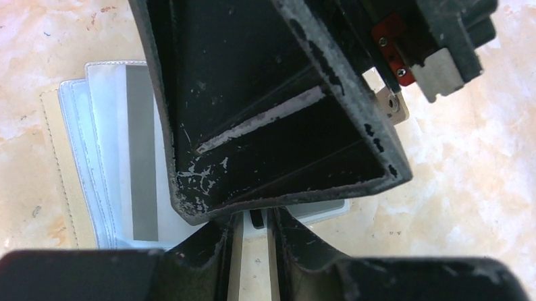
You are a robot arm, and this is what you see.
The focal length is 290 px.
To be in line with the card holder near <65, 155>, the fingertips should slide 0.10 m left.
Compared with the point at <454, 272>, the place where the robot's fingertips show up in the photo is higher.
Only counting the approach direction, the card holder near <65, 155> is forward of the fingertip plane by 0.02 m.
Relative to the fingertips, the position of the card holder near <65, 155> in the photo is higher.
